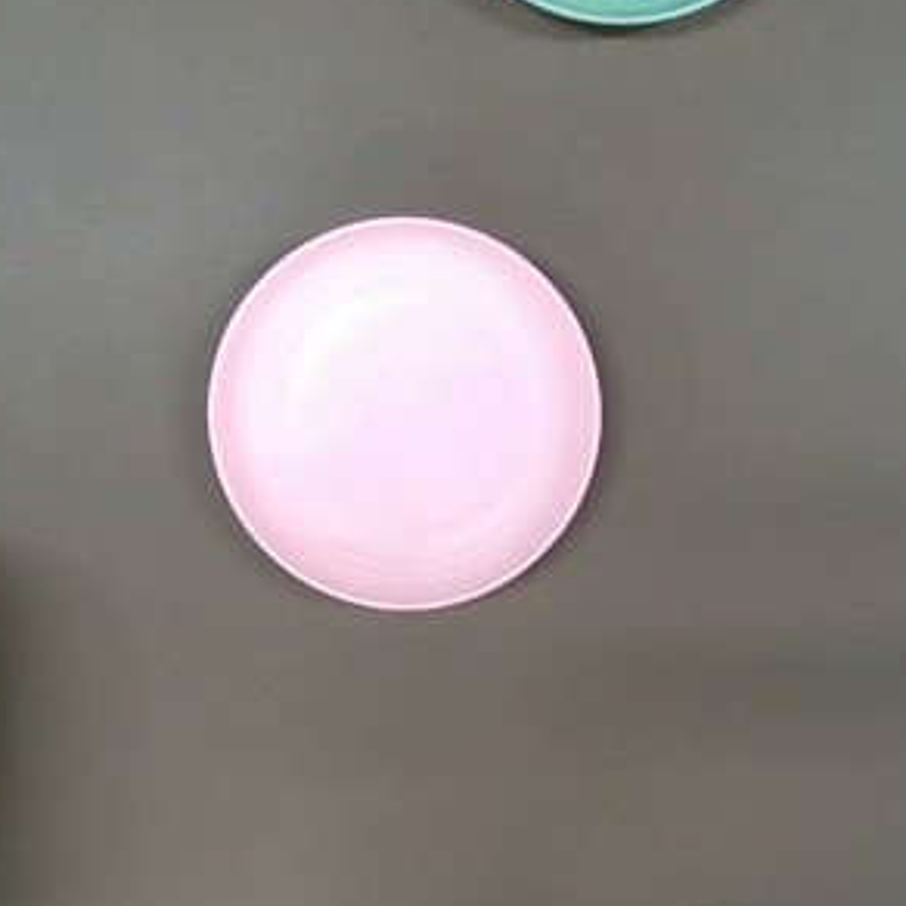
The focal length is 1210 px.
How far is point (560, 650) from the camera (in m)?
0.658
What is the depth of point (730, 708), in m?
0.661
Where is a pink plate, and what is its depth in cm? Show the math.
Position in the image: (408, 411)
Endpoints: (267, 275), (544, 551)
Size in pixels = sqrt((544 - 267)^2 + (551 - 275)^2) = 391 px
True size: about 19.9 cm
Distance from the camera = focal length * true size / size in pixels = 1210 * 19.9 / 391 = 61.6 cm
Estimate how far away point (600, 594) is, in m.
0.652
